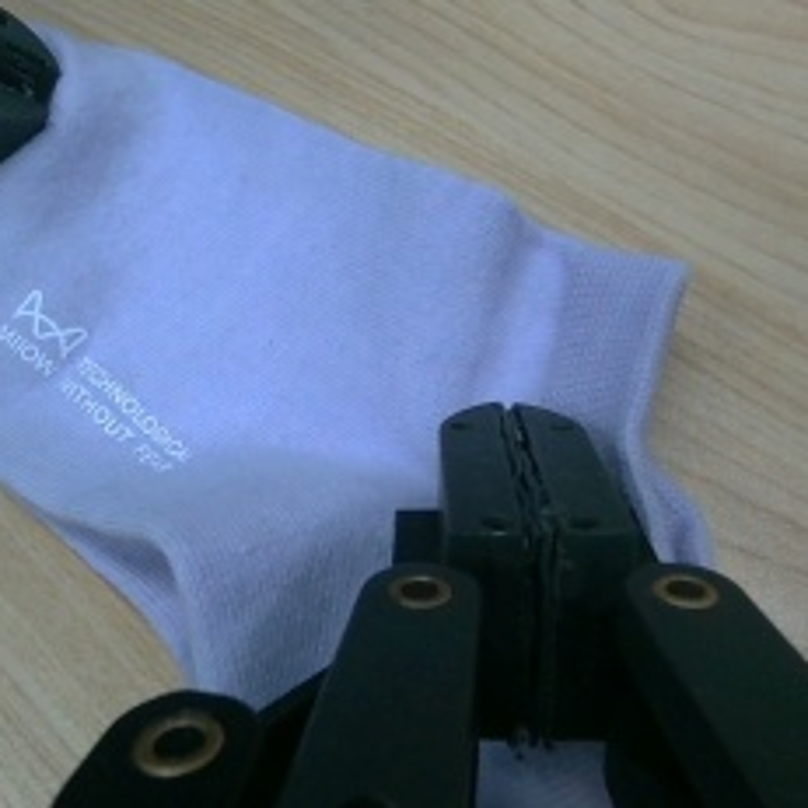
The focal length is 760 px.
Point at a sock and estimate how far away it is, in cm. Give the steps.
Location: (190, 323)
Opposite edges: (156, 629), (347, 140)
Size in the image = sqrt((347 - 156)**2 + (629 - 140)**2) = 525 px
Actual size ~ 8.2 cm
Depth = focal length * actual size / size in the image = 760 * 8.2 / 525 = 11.9 cm
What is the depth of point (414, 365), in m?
0.102
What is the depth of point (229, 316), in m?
0.116
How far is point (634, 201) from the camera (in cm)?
13.5
